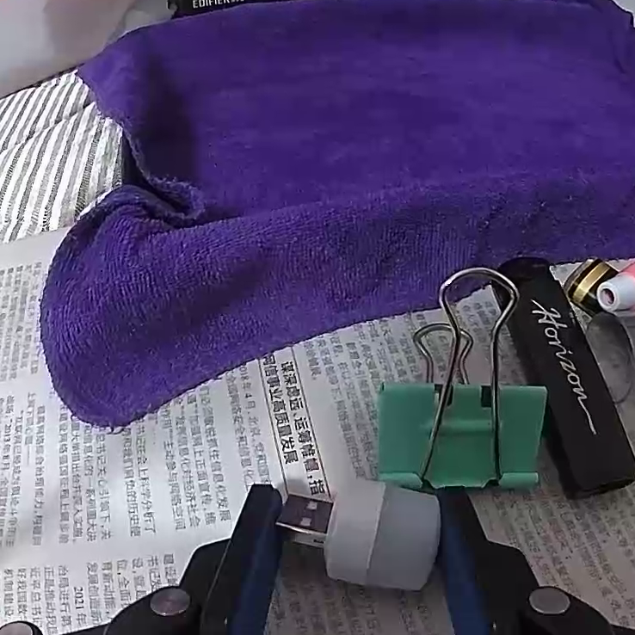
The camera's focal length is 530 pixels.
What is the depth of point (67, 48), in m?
0.266
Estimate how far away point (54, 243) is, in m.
0.179
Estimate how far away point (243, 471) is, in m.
0.132
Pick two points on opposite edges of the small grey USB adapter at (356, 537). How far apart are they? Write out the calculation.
Physical size: about 2.2 cm
Edge pixels: (350, 581), (366, 480)
Apparent size = sqrt((366 - 350)^2 + (581 - 480)^2) = 102 px
